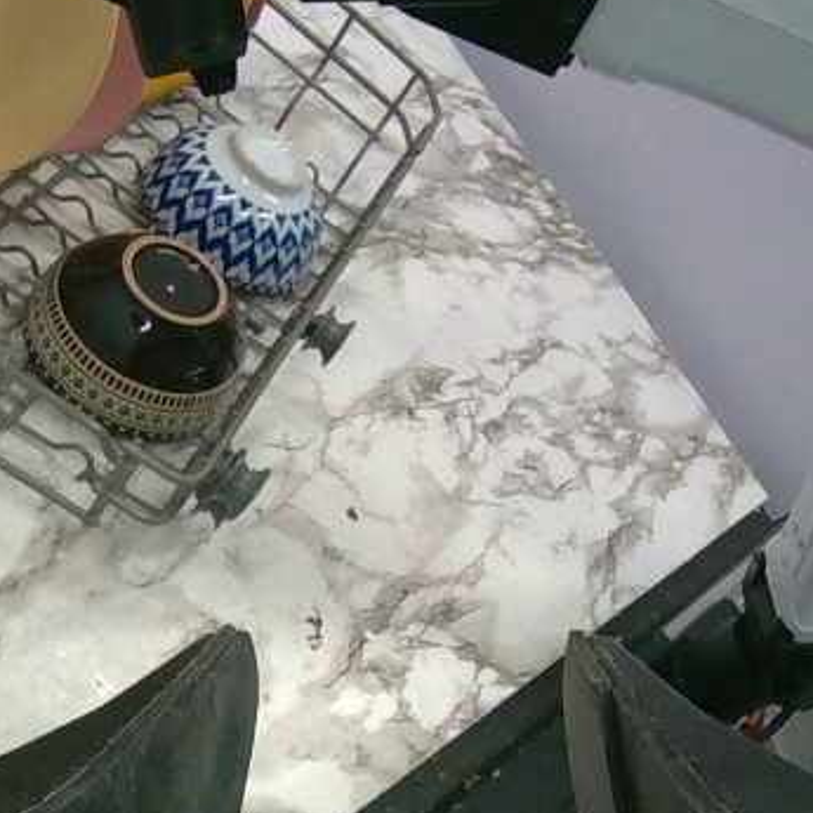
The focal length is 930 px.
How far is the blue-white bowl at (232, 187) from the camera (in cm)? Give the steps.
Actual size ≈ 10.3 cm
Opposite edges: (170, 143), (314, 254)
Size in the image = √((314 − 170)² + (254 − 143)²) = 182 px
Distance from the camera = focal length × actual size ÷ size in the image = 930 × 10.3 ÷ 182 = 52.6 cm
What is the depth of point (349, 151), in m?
0.716
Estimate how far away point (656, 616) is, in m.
0.675
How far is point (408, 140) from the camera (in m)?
0.716
